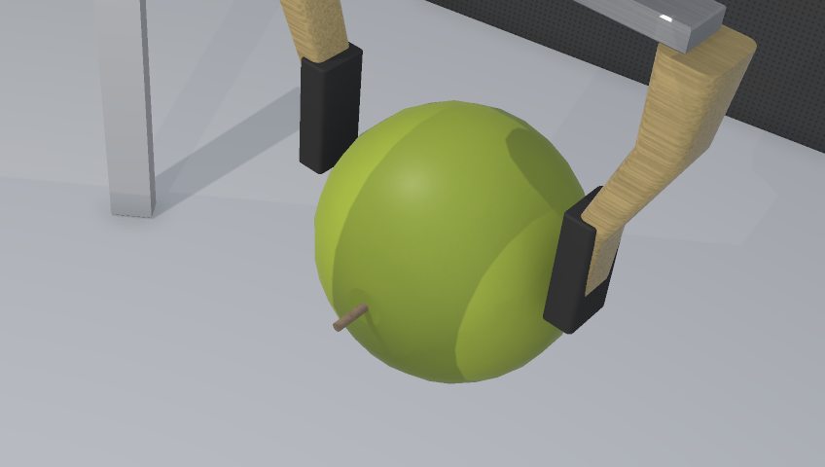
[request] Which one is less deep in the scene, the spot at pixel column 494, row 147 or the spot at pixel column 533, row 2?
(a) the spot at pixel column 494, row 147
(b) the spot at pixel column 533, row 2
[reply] a
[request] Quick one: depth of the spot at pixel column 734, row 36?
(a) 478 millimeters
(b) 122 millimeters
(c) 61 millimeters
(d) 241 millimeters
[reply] d
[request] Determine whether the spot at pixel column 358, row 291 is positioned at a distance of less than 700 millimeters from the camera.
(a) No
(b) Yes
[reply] b
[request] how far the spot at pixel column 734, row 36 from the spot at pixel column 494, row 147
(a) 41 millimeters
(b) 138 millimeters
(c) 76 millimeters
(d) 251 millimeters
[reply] c
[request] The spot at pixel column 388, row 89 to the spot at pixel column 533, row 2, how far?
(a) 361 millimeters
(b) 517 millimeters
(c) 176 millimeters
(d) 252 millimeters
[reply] a
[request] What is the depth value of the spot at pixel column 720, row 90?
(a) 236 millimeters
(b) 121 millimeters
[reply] a
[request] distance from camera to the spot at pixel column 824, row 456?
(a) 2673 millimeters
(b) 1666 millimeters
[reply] b
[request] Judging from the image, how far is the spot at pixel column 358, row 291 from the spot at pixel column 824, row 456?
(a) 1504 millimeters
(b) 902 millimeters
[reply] a
